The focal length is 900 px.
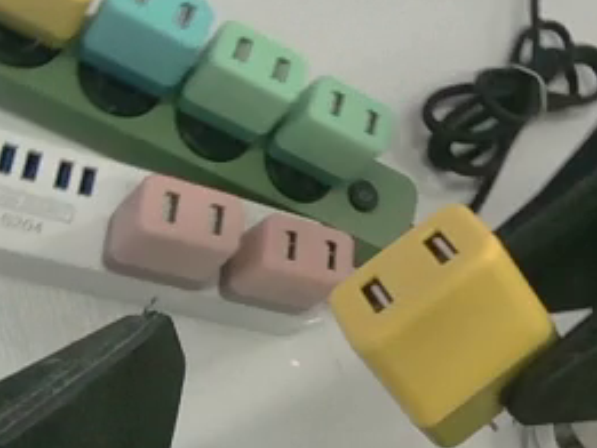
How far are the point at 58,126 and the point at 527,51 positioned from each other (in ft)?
0.995

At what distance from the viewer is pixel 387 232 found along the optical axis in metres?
0.440

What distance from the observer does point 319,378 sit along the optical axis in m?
0.432

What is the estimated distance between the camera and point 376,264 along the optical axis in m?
0.208

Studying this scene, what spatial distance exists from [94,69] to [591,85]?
0.342m

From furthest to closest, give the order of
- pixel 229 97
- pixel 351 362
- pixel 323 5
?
pixel 323 5
pixel 351 362
pixel 229 97

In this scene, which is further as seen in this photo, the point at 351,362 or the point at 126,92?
the point at 351,362

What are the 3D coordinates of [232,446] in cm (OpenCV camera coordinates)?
(-2.8, 9.8, 40.3)

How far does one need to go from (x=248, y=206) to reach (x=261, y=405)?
95mm

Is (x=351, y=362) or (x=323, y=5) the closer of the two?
(x=351, y=362)

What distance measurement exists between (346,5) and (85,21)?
172 millimetres

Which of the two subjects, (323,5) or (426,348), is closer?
(426,348)

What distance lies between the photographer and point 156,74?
1.262 feet

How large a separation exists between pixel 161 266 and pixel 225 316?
5.8 centimetres

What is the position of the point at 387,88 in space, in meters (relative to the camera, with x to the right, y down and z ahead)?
(0.051, -0.077, 0.506)

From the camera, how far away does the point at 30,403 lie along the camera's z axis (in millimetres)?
104

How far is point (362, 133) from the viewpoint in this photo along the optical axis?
0.390 m

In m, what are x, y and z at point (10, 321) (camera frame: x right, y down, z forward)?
(-0.113, 0.039, 0.380)

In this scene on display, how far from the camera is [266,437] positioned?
16.21 inches

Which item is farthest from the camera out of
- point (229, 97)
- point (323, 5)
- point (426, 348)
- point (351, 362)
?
point (323, 5)

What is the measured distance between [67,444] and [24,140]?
28.4 centimetres

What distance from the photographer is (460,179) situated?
511 mm

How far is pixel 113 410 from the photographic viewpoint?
12.1 cm
